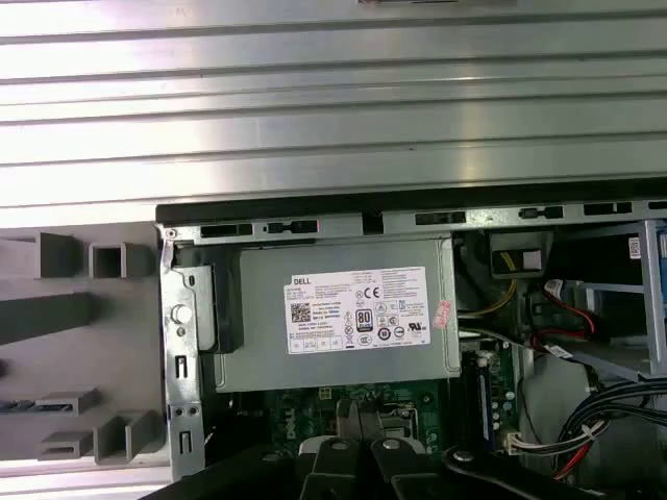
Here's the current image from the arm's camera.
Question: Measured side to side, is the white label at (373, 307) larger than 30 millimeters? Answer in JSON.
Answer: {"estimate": true}

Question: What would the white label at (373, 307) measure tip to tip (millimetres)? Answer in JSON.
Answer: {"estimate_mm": 77}

